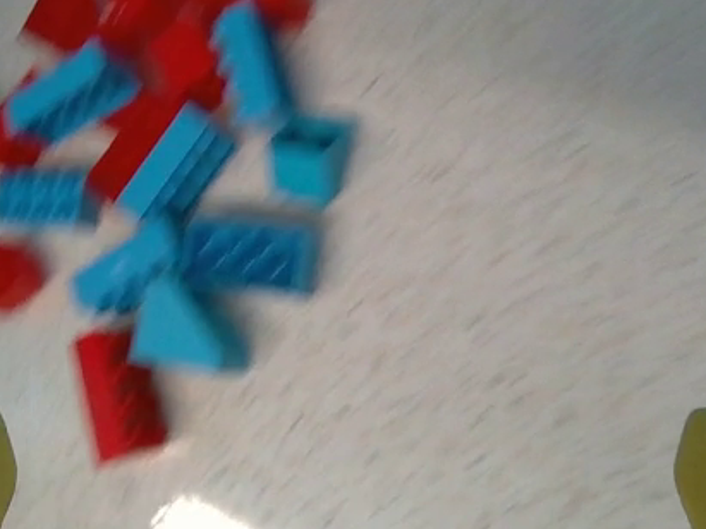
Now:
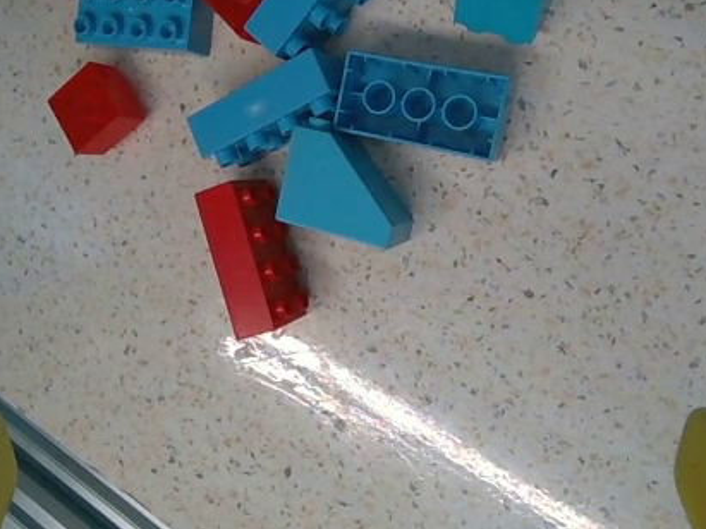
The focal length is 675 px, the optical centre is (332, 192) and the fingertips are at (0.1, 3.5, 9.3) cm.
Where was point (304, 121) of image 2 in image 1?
[157, 275]
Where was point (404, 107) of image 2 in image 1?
[234, 257]
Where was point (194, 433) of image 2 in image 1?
out of view
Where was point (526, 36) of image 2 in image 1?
[324, 199]
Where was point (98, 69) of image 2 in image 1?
[8, 245]
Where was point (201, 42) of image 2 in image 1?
[89, 219]
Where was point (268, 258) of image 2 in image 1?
[128, 393]
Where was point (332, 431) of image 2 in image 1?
out of view
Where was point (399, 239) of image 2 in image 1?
[238, 371]
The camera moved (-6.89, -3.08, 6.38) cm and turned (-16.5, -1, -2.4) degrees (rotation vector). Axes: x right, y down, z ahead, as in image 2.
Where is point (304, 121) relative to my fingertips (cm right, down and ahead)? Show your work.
Same point in image 1: (157, 275)
Lens distortion: small
Corrected for the turn = (157, 275) rotated by (16.5, 1, 2.4) degrees = (169, 72)
Shift in x = 169 - 304 = -135 px
Pixels from centre = 169 - 332 = -163 px
Depth = (focal length × move right - pixels from centre × move ahead) / shift = (675 × (-6.89) - (-163) × 6.38) / (-135) = (-4650.75 - (-1039.94)) / (-135) = -3610.81 / (-135) = 26.7 cm
Right of the camera = (x - centre x) × depth / focal length = (304 - 332) × 26.7 / 675 = -1.1 cm
Down from the camera = (y - centre y) × depth / focal length = (121 - 192) × 26.7 / 675 = -2.8 cm
From the fingertips = (right, down, depth) - fingertips = (-1.1, -2.8, 26.7) - (0.1, 3.5, 9.3) = (-1.2, -6.3, 17.4) cm
Between the fingers? no
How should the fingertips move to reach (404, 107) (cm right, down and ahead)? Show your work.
Same point in image 1: (234, 257)
Lens distortion: small
Corrected for the turn = (234, 257) rotated by (16.5, 1, 2.4) degrees = (246, 57)
Shift in x = 246 - 404 = -158 px
Pixels from centre = 246 - 332 = -86 px
Depth = (focal length × move right - pixels from centre × move ahead) / shift = (675 × (-6.89) - (-86) × 6.38) / (-158) = (-4650.75 - (-548.68)) / (-158) = -4102.07 / (-158) = 26.0 cm
Right of the camera = (x - centre x) × depth / focal length = (404 - 332) × 26.0 / 675 = 2.8 cm
Down from the camera = (y - centre y) × depth / focal length = (107 - 192) × 26.0 / 675 = -3.3 cm
From the fingertips = (right, down, depth) - fingertips = (2.8, -3.3, 26.0) - (0.1, 3.5, 9.3) = (2.7, -6.8, 16.7) cm
Between the fingers? no
